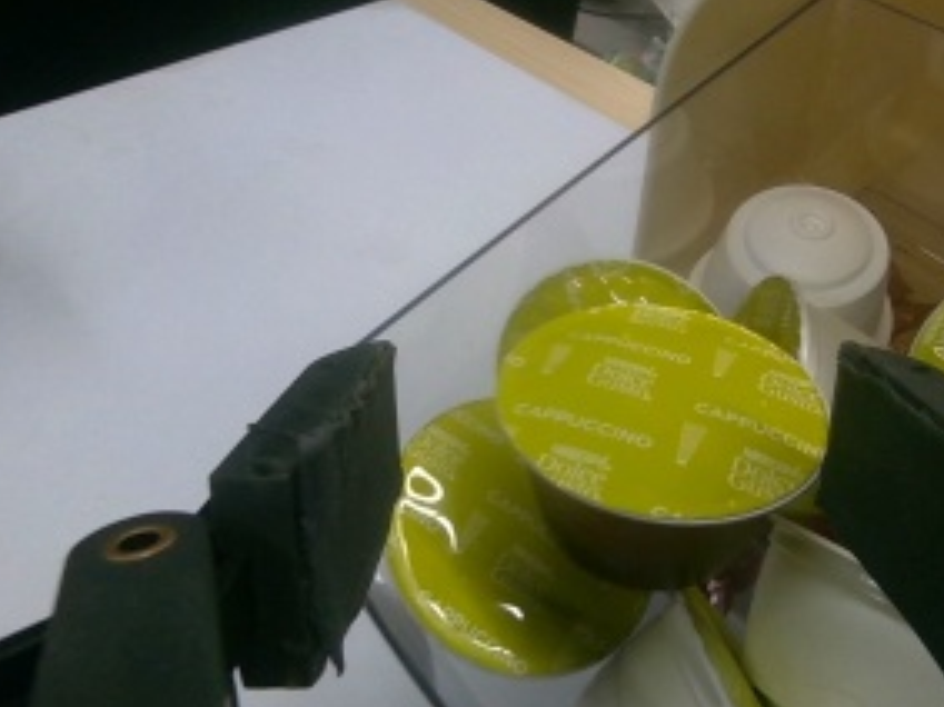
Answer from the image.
The yellow-green foil lid at [662, 411] width in mm? Spell it out.
forty-five millimetres
